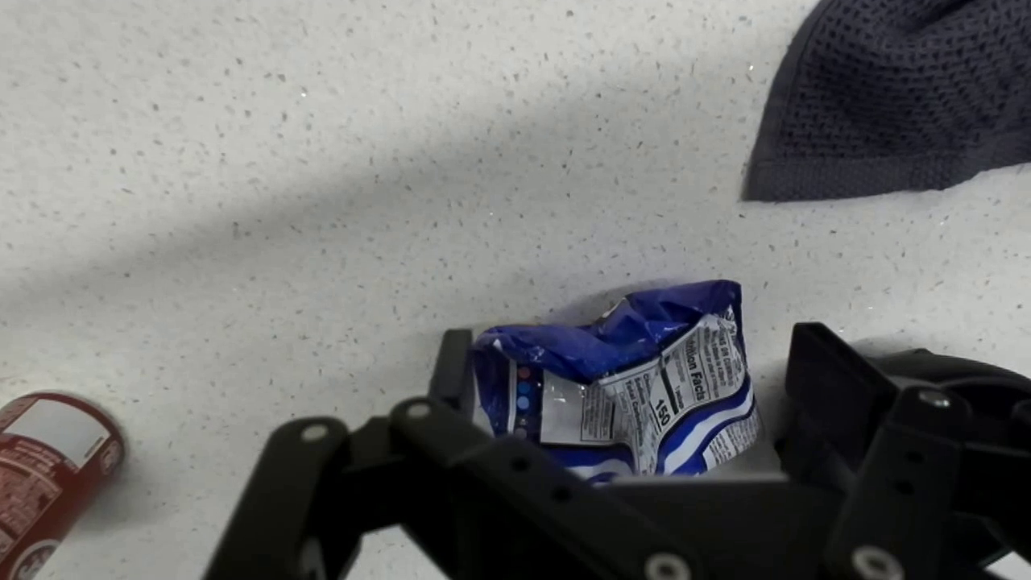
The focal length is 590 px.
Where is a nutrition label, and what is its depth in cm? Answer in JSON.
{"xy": [689, 384], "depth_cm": 24.0}
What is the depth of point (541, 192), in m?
0.246
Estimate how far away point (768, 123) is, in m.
0.240
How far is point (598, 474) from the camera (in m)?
0.240
